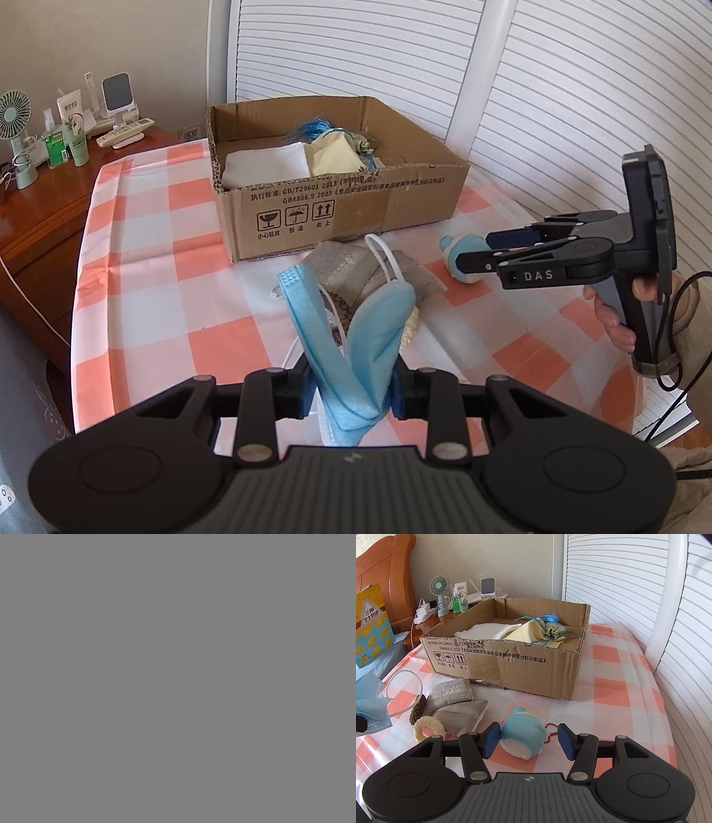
range to the blue plush toy near column 522, row 734:
4.8 in
depth at the open cardboard box near column 512, row 672:
8.6 in
direct distance the open cardboard box near column 512, row 672–the blue plush toy near column 522, row 734:
4.4 in
point column 605, row 638 / point column 546, row 755 distance:
12.2 in
point column 394, row 646 depth value:
22.5 in
point column 401, row 715 z distance from camera:
8.3 in
estimated depth of point column 414, row 642:
22.8 in
